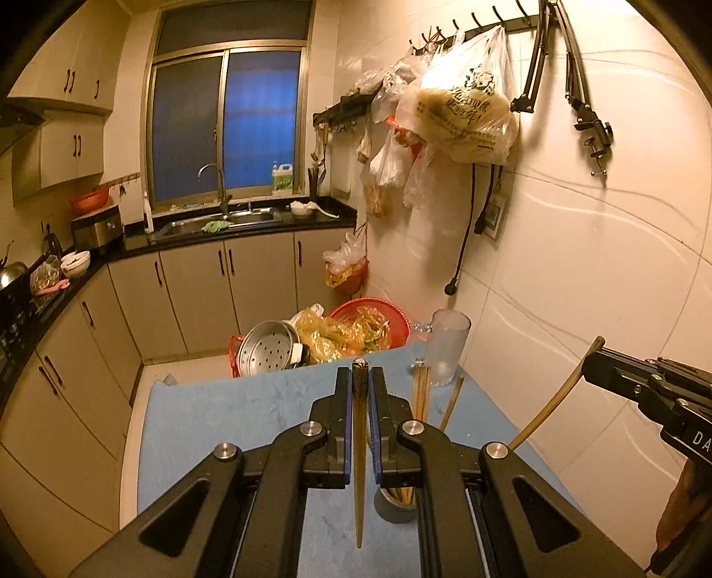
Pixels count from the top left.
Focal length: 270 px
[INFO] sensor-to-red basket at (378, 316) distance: 1020 mm.
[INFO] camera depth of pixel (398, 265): 1072 mm.
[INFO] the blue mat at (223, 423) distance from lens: 422 mm.
